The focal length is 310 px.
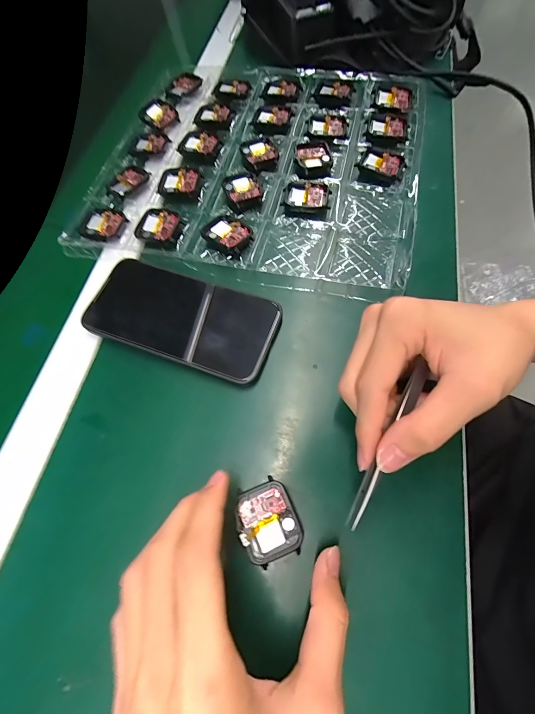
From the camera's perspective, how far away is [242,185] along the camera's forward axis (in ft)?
1.080

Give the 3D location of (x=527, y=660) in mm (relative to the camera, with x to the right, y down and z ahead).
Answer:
(218, 255, 264)

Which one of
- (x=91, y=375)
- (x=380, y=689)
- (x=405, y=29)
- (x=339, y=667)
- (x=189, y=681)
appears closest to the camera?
(x=189, y=681)

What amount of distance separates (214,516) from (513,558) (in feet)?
1.066

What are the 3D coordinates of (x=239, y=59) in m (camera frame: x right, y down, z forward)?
(-0.041, -0.431, 0.456)

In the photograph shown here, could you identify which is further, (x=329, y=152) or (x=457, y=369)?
(x=329, y=152)

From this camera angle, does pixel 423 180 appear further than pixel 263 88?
No

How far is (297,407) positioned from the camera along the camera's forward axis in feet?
0.795

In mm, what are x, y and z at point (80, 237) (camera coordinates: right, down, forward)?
(-190, -122, 320)

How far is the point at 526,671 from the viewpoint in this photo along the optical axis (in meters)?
0.262

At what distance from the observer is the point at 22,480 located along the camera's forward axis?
23.4cm

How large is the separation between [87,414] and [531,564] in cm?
42.5

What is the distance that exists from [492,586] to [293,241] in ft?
1.270

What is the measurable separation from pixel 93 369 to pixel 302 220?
0.240m

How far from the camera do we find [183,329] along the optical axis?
26.6cm

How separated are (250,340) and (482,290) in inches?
40.95

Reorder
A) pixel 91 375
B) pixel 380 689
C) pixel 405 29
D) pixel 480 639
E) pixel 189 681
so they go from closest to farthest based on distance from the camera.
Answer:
1. pixel 189 681
2. pixel 380 689
3. pixel 91 375
4. pixel 480 639
5. pixel 405 29

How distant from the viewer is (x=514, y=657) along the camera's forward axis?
271 millimetres

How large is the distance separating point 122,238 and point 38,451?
206mm

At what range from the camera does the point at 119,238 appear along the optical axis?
316mm

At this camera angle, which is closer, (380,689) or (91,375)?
(380,689)

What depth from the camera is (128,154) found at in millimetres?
367

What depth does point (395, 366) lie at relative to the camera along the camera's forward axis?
176 mm
